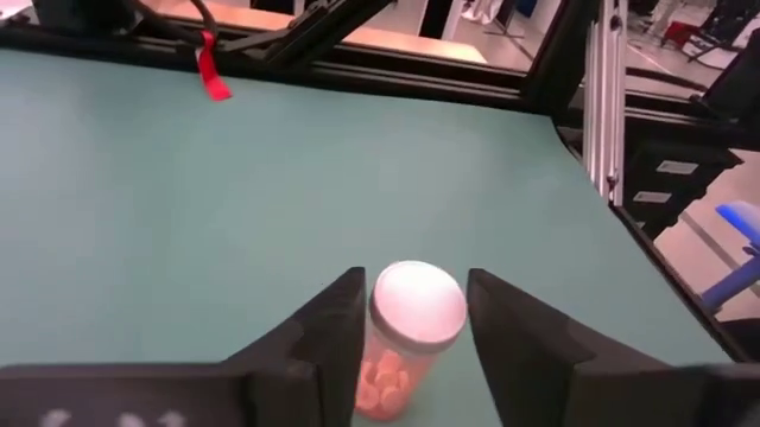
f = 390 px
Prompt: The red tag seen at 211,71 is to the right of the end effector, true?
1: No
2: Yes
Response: 1

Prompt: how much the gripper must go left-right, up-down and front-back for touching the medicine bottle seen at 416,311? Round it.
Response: Left: 0 cm, then down: 0 cm, then back: 1 cm

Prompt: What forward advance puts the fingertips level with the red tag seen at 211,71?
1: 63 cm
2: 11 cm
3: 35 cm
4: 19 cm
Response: 4

